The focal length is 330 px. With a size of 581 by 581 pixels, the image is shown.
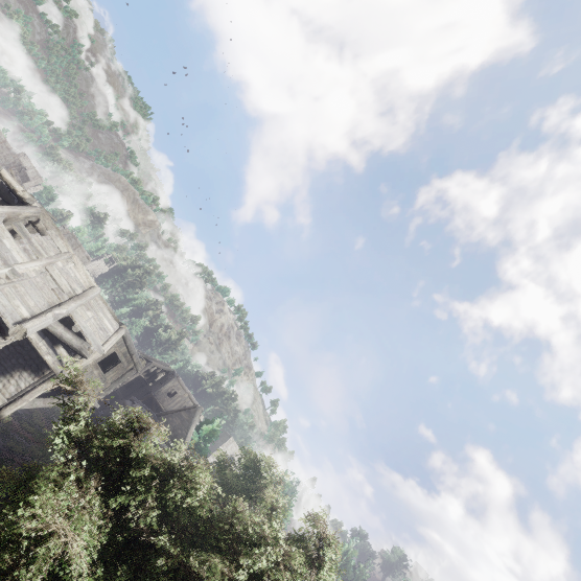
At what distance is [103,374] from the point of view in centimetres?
1730

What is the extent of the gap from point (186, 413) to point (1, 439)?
1135cm

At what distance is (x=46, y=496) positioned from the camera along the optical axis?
5.95m

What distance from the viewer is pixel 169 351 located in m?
78.4

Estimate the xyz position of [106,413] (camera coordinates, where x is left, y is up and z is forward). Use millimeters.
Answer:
(15058, -9957, 26959)

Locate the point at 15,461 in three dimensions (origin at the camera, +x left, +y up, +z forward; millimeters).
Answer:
(15111, -9335, 18107)

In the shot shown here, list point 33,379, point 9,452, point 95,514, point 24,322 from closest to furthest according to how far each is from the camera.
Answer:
point 95,514
point 24,322
point 33,379
point 9,452

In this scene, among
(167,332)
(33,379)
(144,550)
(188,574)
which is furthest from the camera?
(167,332)

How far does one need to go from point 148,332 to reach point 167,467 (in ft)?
250

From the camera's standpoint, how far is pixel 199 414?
26.0 metres

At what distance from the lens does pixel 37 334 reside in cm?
1415

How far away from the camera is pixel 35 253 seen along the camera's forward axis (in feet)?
46.5

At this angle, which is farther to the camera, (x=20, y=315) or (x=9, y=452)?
(x=9, y=452)

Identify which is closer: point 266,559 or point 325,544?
point 266,559

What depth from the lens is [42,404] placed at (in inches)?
626

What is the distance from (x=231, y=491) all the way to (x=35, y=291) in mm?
12854

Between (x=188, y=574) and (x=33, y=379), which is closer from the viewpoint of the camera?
(x=188, y=574)

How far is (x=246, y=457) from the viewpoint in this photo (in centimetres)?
1725

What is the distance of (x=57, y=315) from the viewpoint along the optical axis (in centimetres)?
1329

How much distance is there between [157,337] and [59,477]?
73654mm

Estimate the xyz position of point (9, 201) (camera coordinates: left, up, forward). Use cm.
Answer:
(1562, 495, 1823)

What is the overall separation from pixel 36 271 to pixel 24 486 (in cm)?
840

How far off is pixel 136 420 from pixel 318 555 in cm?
676
